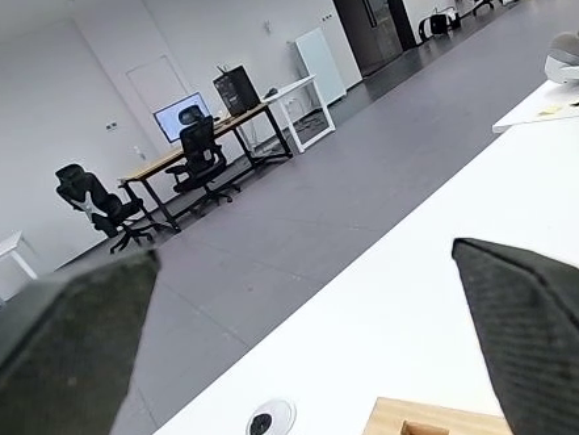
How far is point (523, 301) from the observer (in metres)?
0.070

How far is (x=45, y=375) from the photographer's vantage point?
0.188 ft

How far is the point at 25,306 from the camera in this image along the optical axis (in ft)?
0.199

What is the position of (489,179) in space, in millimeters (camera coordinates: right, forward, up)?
(310, 633, 58)

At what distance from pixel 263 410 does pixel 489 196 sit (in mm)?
429

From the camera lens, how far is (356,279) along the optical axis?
551mm

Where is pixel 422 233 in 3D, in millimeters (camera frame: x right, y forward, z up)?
(194, 586, -24)

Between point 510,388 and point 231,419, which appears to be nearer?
point 510,388

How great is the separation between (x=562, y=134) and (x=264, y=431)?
0.641 meters

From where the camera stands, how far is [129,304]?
8.2 centimetres

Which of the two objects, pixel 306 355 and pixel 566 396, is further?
pixel 306 355

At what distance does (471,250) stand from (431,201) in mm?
595

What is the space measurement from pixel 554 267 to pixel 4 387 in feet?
0.283

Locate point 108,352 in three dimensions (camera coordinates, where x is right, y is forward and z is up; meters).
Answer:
(-0.034, 0.073, -0.026)

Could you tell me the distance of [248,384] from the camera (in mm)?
456

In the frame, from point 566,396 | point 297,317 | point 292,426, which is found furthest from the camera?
point 297,317

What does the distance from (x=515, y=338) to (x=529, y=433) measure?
1.6cm

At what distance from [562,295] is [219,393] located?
0.464 metres

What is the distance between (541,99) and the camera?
82.5 centimetres

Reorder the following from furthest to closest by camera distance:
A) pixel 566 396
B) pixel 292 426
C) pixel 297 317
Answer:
1. pixel 297 317
2. pixel 292 426
3. pixel 566 396

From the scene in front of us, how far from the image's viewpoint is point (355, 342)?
1.497 feet

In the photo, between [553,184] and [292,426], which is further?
[553,184]

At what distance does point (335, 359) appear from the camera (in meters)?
0.445
